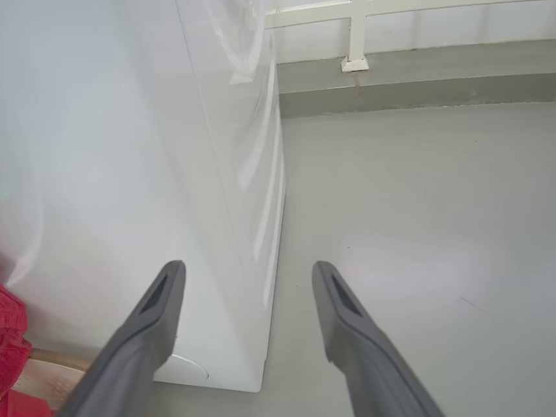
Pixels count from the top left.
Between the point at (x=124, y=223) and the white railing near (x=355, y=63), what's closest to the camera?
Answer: the point at (x=124, y=223)
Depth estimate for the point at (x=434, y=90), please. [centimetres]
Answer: 98.6 centimetres
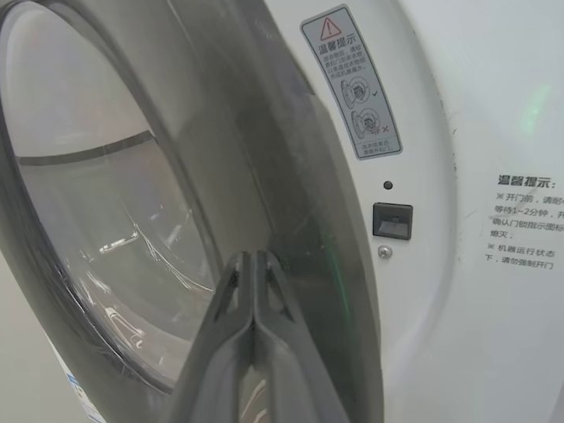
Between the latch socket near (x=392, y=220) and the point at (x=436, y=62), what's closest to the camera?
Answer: the point at (x=436, y=62)
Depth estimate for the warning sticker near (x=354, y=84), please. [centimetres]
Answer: 23.4 centimetres
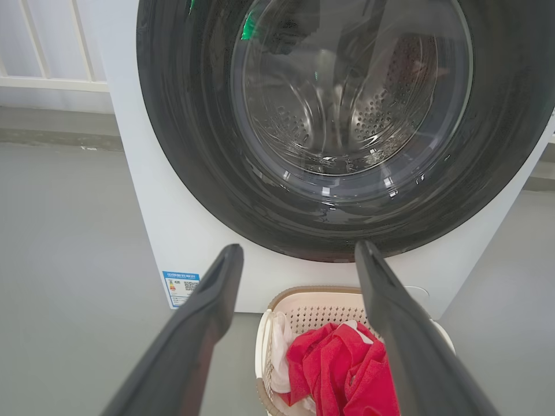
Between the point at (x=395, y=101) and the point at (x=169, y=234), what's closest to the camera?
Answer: the point at (x=395, y=101)
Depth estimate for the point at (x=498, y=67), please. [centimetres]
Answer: 32.6 centimetres
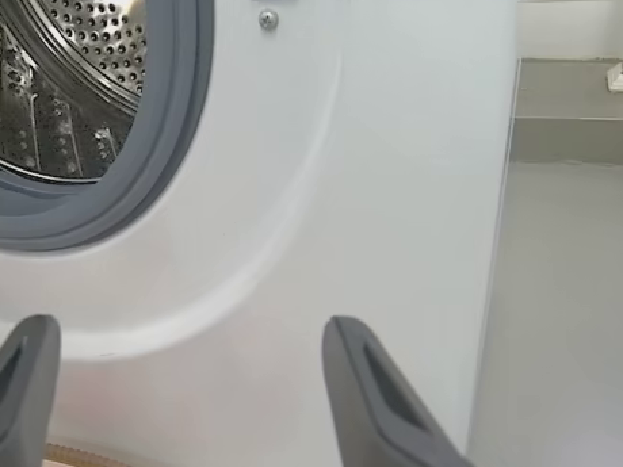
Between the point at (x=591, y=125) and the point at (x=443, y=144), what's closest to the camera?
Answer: the point at (x=443, y=144)
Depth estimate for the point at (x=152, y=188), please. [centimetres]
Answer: 38.4 centimetres
